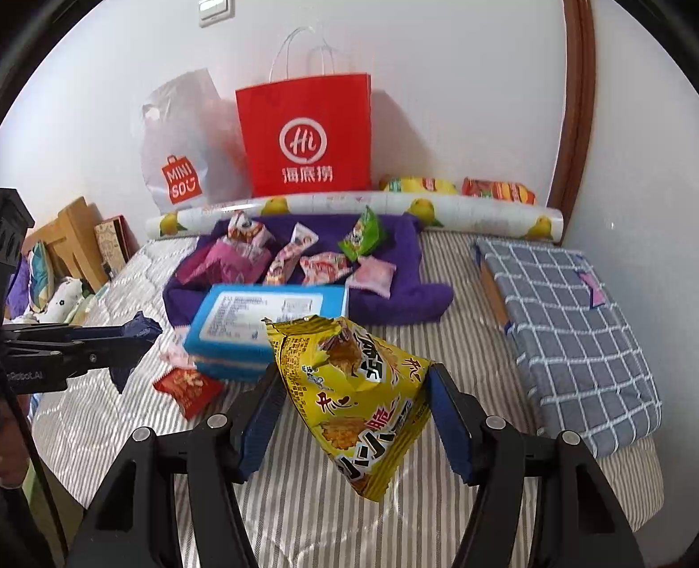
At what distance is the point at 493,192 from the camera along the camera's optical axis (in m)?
0.50

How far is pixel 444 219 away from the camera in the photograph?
437 millimetres

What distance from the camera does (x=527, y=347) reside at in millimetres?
226

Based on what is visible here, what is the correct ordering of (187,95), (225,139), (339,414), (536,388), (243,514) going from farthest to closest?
(225,139)
(187,95)
(536,388)
(243,514)
(339,414)

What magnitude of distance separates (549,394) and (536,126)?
58.0 cm

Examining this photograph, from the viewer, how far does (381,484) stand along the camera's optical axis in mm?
89

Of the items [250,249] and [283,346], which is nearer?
[283,346]

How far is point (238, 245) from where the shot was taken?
1.164ft

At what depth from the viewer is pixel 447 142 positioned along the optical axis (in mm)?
507

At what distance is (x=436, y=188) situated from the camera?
1.650 feet

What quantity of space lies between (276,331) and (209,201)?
475mm

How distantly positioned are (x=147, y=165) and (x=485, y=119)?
726 millimetres

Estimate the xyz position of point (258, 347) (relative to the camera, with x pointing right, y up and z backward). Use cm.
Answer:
(-7.7, -5.3, -21.9)

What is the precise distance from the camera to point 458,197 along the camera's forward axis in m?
0.43

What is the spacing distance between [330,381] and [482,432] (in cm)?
5.2

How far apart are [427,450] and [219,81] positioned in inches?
28.68

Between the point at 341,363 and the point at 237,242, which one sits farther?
the point at 237,242

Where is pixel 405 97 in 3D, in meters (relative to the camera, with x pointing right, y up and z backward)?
(0.110, 0.382, -0.456)

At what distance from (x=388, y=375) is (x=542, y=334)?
240 mm

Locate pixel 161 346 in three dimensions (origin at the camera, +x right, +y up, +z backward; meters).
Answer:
(-0.246, -0.078, -0.290)

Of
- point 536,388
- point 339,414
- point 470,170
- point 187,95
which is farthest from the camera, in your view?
point 470,170

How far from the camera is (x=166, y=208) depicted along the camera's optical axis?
1.585 ft

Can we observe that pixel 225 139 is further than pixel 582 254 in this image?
Yes
